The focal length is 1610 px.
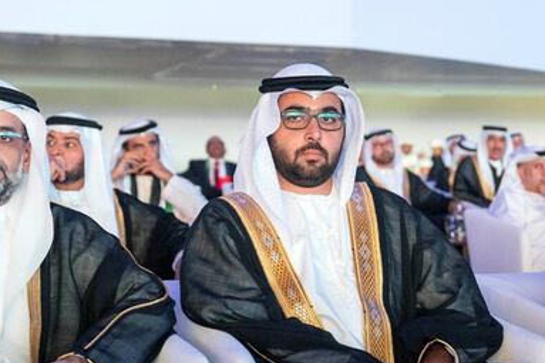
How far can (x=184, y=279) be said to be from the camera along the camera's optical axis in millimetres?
4538

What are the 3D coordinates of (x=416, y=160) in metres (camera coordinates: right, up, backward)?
(1.74, 0.26, -19.59)

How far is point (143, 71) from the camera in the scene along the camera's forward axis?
16.2 m

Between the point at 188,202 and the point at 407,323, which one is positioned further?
the point at 188,202

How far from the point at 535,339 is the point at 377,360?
1.44 feet

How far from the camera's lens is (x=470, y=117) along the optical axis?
20.1 m

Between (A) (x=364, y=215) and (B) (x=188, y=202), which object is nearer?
(A) (x=364, y=215)

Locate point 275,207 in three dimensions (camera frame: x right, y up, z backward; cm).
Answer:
(1, -7, -470)

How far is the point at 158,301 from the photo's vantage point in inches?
171

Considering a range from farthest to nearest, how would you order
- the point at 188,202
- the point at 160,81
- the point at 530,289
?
the point at 160,81, the point at 188,202, the point at 530,289

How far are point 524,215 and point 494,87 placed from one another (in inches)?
351

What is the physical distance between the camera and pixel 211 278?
451 centimetres

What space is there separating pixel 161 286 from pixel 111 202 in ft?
6.44

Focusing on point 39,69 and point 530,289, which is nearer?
point 530,289

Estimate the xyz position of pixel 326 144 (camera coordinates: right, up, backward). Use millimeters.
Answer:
(158, 108, -4714)

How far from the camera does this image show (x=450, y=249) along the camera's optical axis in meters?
4.73

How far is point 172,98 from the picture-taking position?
720 inches

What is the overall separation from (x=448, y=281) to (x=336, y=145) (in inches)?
20.3

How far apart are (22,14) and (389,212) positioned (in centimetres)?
828

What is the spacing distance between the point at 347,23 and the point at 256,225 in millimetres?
9284

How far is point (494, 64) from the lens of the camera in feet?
51.1

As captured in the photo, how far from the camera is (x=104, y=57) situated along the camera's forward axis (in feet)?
48.7

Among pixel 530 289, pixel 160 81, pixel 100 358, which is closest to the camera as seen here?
pixel 100 358
